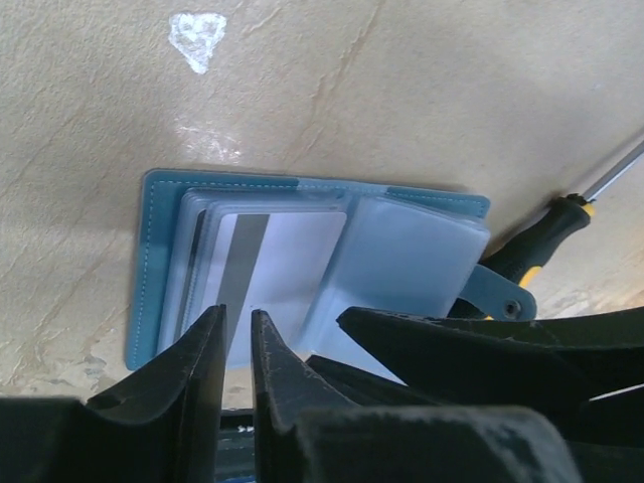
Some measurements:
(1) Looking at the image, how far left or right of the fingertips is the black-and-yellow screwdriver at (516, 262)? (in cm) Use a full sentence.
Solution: The off-center distance of the black-and-yellow screwdriver at (516, 262) from the gripper centerline is 14.8 cm right.
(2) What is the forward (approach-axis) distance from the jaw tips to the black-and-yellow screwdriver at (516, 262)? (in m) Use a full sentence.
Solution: The approach-axis offset between the TCP and the black-and-yellow screwdriver at (516, 262) is 0.069 m.
